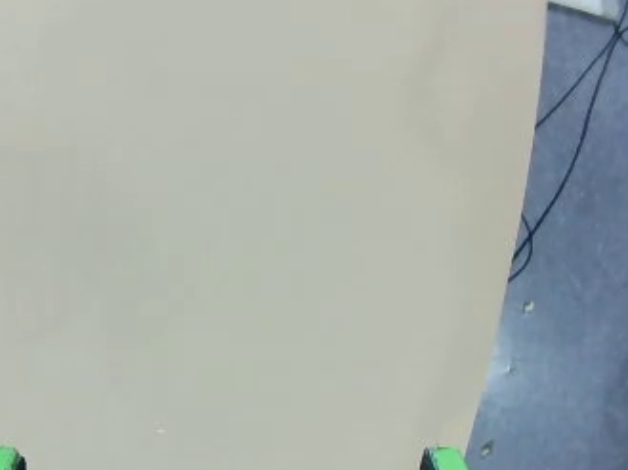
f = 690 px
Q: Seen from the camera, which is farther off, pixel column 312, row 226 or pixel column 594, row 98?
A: Pixel column 594, row 98.
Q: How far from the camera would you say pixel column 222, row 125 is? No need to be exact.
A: 56 cm.
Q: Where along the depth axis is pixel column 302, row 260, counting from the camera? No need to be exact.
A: 57 cm.
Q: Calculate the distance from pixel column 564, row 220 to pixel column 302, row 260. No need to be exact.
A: 110 cm.
